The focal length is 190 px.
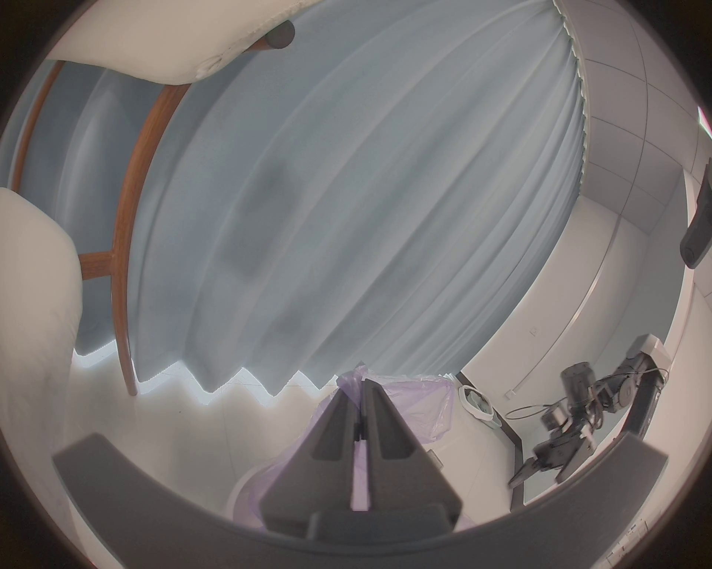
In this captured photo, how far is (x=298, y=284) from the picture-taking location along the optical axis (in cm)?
44.7

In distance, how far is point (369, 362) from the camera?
0.844 m

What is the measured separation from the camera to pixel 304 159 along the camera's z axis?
0.298 metres

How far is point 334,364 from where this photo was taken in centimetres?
73.6

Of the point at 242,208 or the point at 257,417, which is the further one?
the point at 257,417

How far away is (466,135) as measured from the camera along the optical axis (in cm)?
36.2

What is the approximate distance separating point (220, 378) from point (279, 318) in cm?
24.6

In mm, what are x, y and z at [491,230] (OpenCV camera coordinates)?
(542, -219, 658)

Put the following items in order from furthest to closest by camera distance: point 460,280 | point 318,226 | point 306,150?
point 460,280, point 318,226, point 306,150

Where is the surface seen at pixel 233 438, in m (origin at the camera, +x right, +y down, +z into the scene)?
(-0.349, 0.432, 0.395)

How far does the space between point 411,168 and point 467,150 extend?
0.163m

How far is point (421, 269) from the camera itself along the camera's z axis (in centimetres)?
60.7

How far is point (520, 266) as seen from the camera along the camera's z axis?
3.590 feet

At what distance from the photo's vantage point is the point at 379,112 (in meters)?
0.279

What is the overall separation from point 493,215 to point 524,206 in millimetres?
312

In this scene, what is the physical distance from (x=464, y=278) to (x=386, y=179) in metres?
0.574

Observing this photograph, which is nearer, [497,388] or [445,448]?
[445,448]

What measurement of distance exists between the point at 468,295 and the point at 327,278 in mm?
732

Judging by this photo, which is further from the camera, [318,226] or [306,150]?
[318,226]

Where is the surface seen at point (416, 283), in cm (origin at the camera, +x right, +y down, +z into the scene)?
(19.9, -0.6, 62.2)

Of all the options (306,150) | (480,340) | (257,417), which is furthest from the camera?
(480,340)

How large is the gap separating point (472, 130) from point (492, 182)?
0.209 m

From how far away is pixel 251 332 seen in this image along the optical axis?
43.2cm
